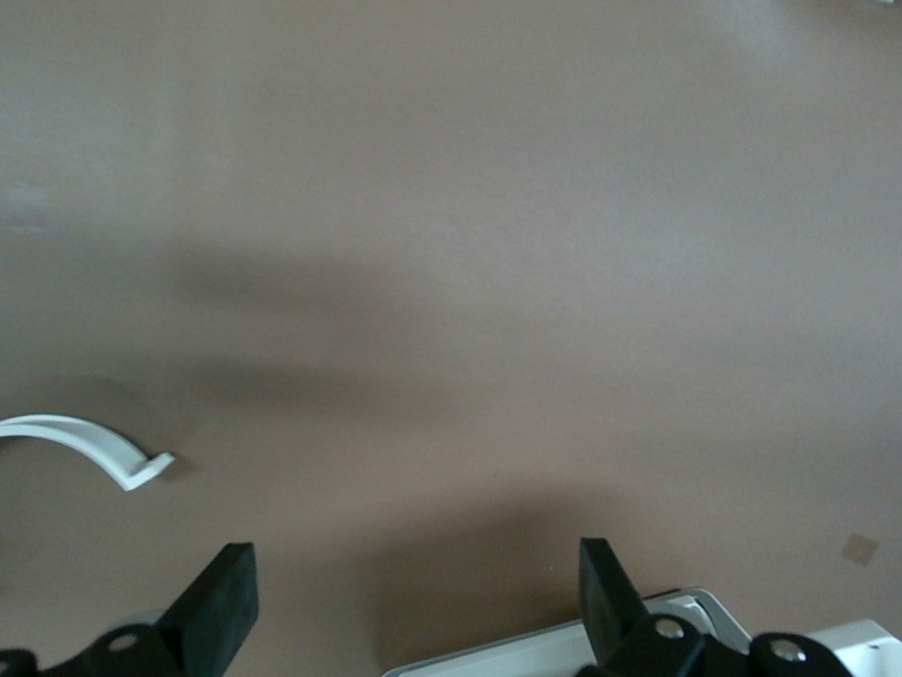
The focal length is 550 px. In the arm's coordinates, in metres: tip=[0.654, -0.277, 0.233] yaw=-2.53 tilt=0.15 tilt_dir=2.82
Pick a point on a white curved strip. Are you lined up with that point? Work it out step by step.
White curved strip: pixel (123, 461)
Where the gripper would land: (411, 362)
Error right in the image: about -0.205 m
Error up in the image: about -0.060 m
Image right, in the arm's axes = (cos(yaw), sin(yaw)) = (cos(-2.53), sin(-2.53)) = (-0.819, -0.574)
Image up, in the arm's axes = (-sin(yaw), cos(yaw)) = (0.574, -0.819)
Move = error right * image right + error up * image up = -0.205 * (-0.819, -0.574) + (-0.060) * (0.574, -0.819) = (0.133, 0.167) m
Target = tip + move = (0.654, -0.277) + (0.133, 0.167) = (0.787, -0.110) m
Length of the move = sqrt(0.133^2 + 0.167^2) = 0.213 m
Lined up (within 0.02 m)? 0.213 >= 0.02, so no
